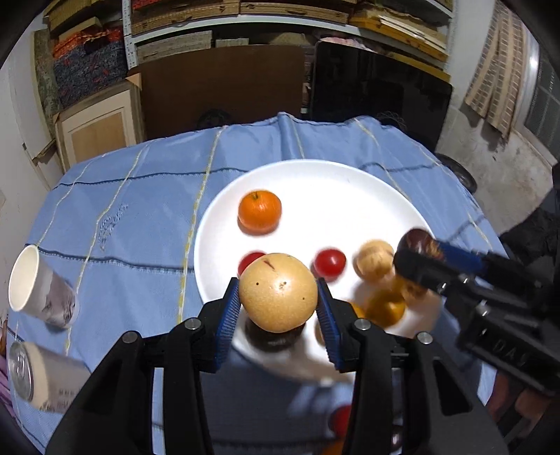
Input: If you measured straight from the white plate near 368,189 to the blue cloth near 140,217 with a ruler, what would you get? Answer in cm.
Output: 30.4 centimetres
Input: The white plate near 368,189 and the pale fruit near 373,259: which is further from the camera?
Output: The white plate
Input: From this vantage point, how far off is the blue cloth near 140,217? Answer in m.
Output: 0.245 metres
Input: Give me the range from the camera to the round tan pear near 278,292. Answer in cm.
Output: 9.7 centimetres
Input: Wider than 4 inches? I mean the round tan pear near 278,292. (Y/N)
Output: N
